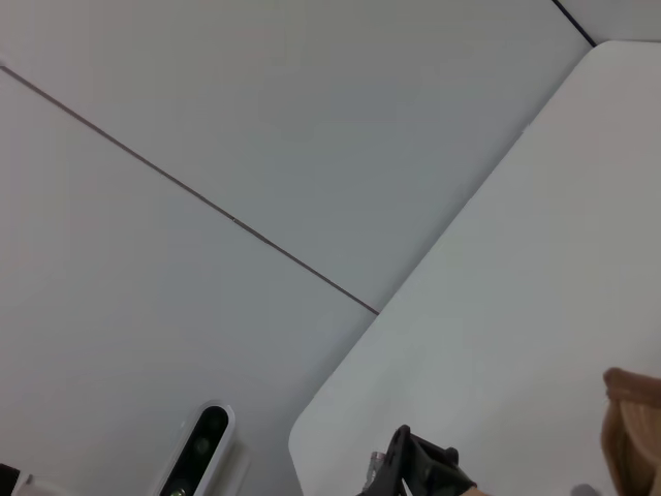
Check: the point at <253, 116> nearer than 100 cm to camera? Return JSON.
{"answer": true}

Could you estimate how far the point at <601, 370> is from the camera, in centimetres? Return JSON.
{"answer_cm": 46.9}

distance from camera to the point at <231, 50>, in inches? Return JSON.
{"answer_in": 24.2}

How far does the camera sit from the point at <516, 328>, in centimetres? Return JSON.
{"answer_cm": 56.0}

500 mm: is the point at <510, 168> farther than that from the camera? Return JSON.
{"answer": true}

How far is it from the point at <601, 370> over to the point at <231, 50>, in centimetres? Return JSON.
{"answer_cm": 43.8}

